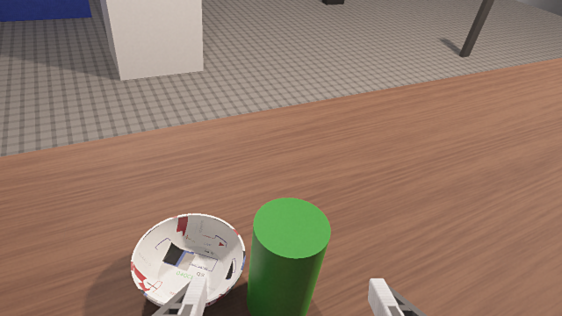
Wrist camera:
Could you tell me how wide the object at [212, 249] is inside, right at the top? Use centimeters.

7.9 cm

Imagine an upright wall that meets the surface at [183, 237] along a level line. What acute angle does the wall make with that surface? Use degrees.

44°

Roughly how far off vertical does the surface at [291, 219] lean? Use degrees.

90°

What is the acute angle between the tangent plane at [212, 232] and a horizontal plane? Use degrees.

54°

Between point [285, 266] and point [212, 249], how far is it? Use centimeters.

10.7 cm

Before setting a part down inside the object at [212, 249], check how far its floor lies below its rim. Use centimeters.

2.2 cm

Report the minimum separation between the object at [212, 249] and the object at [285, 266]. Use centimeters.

0.5 cm

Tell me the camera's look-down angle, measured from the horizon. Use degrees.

39°

